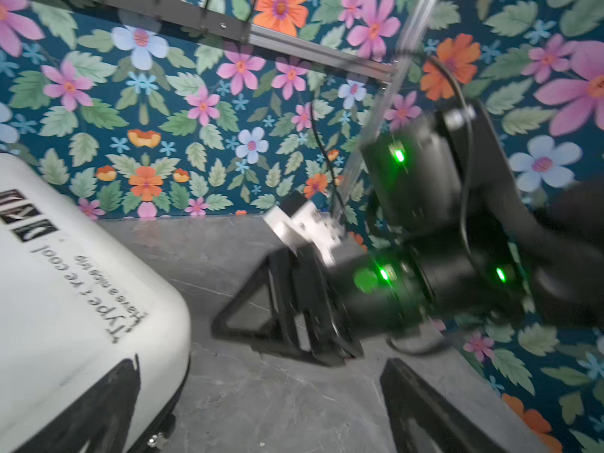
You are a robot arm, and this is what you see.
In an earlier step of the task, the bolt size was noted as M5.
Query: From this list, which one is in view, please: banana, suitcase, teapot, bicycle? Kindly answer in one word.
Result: Suitcase
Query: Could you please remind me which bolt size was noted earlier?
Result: The bolt size noted earlier was M5.
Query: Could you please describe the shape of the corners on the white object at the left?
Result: Smoothly rounded
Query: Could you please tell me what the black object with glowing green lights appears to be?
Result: A robotic arm
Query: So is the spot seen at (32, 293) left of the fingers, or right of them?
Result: left
